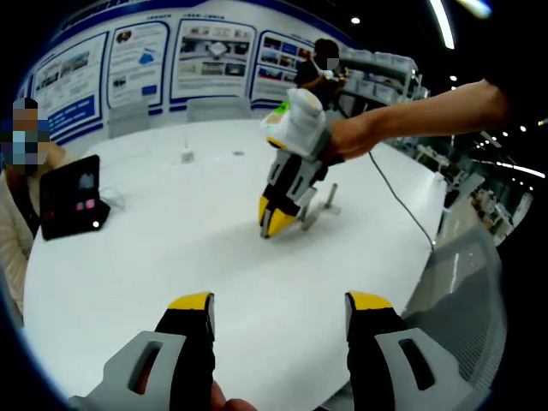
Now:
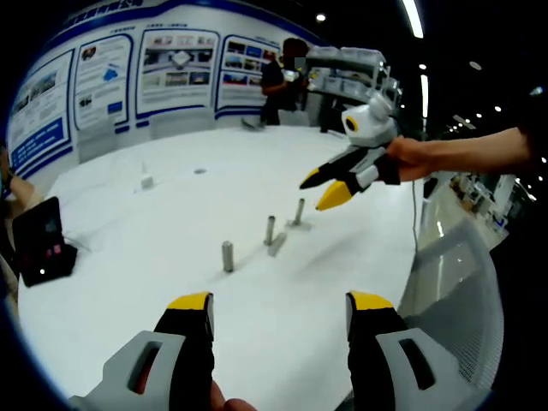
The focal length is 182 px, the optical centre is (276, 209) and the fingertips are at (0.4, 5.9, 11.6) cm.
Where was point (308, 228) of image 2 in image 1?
[338, 212]
